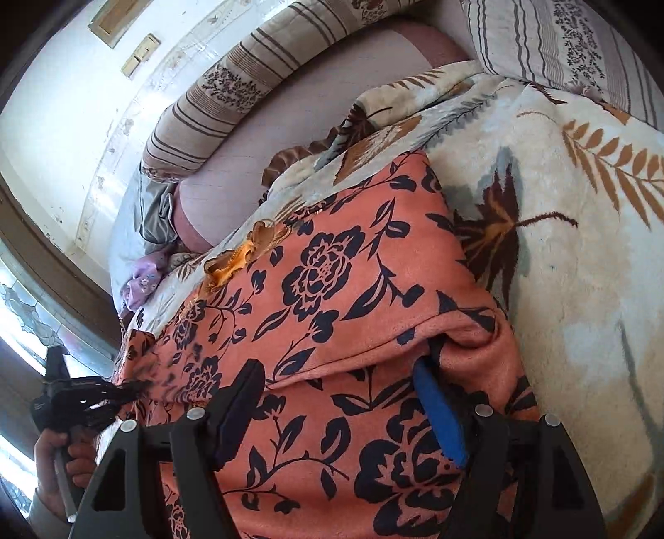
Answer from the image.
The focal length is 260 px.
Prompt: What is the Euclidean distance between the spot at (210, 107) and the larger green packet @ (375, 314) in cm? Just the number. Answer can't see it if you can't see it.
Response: can't see it

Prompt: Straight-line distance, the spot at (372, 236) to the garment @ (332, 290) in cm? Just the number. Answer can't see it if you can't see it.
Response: 3.7

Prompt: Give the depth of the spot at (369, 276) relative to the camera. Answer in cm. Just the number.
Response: 12.5

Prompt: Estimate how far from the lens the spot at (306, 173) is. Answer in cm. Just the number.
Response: 38.7

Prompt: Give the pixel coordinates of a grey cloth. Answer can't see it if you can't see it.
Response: (158, 219)

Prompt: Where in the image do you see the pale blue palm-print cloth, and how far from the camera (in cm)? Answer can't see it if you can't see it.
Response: can't see it

